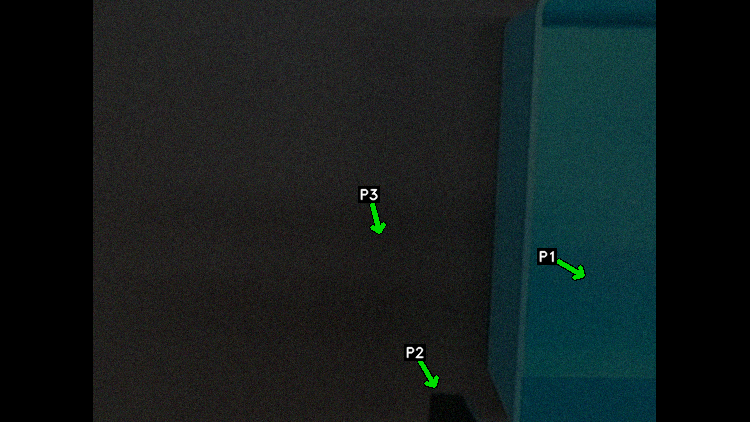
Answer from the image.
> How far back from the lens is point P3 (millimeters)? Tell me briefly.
Approximately 588 millimetres.
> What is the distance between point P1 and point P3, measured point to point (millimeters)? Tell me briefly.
approx 174 millimetres
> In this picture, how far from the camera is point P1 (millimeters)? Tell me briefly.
It's roughly 614 millimetres from the lens.
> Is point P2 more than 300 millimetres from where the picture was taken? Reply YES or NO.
YES
